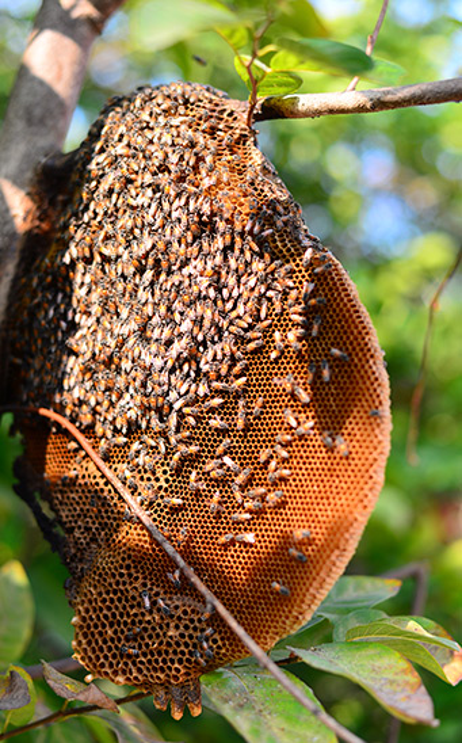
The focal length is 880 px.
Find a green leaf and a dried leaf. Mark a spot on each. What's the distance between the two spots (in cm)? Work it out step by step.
Green leaf: pixel (377, 677), depth ≈ 35.1 cm
Dried leaf: pixel (76, 689), depth ≈ 38.5 cm
Difference across the image ≈ 12.8 cm
Depth difference = 38.5 − 35.1 = 3.4 cm
Distance = √(difference across the image² + depth difference²) = √(12.8² + 3.4²) = 13.2 cm
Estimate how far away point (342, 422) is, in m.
0.375
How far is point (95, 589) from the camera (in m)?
0.421
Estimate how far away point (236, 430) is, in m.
0.399
